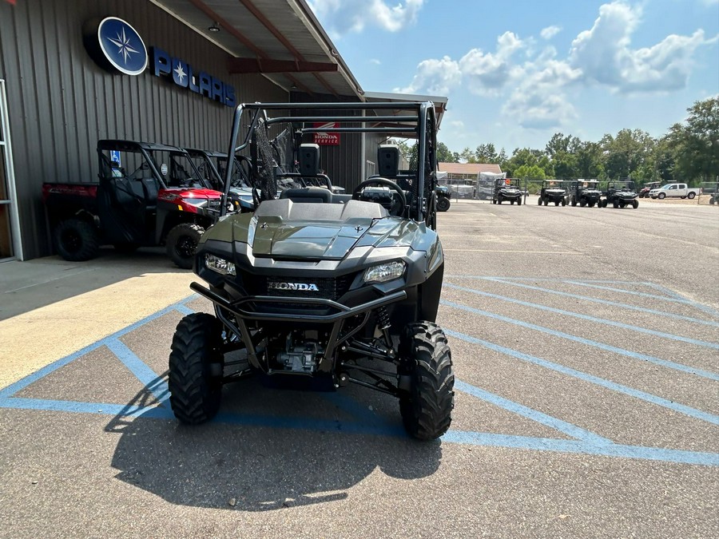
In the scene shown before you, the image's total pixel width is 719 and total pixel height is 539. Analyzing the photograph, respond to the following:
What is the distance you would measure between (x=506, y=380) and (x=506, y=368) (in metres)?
0.26

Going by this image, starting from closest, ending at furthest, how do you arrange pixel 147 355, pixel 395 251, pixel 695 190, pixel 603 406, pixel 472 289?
1. pixel 395 251
2. pixel 603 406
3. pixel 147 355
4. pixel 472 289
5. pixel 695 190

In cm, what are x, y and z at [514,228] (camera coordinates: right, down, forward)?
(502, -132, 1633)

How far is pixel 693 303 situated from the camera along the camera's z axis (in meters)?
6.34

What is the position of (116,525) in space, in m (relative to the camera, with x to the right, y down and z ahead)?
(-1.01, 1.06, 2.11)

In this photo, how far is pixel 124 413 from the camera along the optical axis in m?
3.10

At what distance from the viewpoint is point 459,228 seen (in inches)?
631

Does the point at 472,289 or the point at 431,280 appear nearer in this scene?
the point at 431,280

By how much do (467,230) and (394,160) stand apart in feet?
39.6

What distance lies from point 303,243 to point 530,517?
5.55ft

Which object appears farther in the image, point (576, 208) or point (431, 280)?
point (576, 208)

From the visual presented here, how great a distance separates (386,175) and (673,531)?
276cm

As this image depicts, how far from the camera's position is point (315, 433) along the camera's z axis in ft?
9.62

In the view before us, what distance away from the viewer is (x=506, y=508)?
2.27 m

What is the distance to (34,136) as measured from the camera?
819 centimetres

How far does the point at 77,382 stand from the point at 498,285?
5.47 m

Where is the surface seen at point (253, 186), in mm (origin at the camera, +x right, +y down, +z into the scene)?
(-874, -686, 4176)

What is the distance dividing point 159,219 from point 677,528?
7.36m

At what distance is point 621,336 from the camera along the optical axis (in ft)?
16.1

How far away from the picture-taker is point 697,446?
286 centimetres

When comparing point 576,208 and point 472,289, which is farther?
point 576,208

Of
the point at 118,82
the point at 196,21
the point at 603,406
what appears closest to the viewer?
the point at 603,406

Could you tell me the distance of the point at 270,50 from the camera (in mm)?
14500
